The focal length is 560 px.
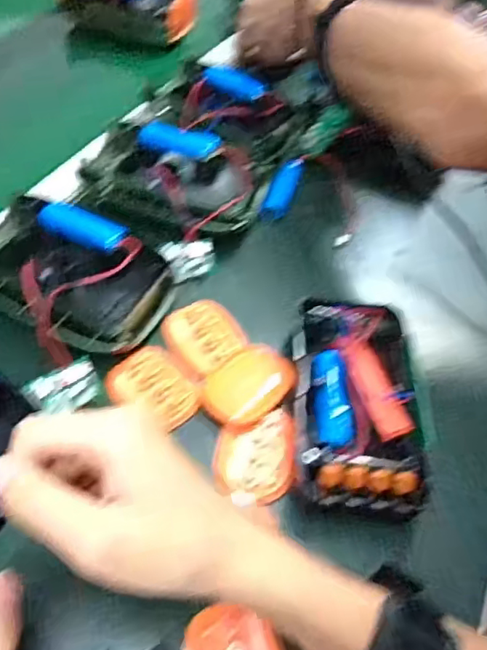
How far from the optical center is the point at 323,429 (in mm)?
364

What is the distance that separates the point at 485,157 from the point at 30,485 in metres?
0.309

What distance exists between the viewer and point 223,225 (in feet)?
1.487

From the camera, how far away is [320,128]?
551mm

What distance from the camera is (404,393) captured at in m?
0.366

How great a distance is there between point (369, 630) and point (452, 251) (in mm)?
308

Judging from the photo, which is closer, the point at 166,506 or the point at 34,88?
the point at 166,506

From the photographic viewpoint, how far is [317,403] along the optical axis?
0.374 metres

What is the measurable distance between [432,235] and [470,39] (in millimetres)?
169

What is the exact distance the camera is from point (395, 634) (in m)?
0.255

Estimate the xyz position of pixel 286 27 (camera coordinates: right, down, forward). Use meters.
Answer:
(0.041, -0.286, 0.531)

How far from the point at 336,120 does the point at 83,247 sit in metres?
0.287

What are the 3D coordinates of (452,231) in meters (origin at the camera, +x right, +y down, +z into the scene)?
(0.168, -0.077, 0.465)

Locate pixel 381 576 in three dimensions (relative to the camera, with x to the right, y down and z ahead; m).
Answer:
(0.068, 0.124, 0.292)

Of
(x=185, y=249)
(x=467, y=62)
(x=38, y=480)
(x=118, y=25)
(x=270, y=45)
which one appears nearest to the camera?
(x=38, y=480)

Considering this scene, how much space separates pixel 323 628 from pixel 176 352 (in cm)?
20.3

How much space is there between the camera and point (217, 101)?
0.551m

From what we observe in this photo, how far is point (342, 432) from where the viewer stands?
36.1cm

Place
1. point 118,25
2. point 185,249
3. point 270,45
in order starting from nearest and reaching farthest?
point 185,249
point 270,45
point 118,25

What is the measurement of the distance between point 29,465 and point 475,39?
0.339m

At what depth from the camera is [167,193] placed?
441 mm

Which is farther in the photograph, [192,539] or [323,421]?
[323,421]

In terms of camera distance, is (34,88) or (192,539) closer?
(192,539)
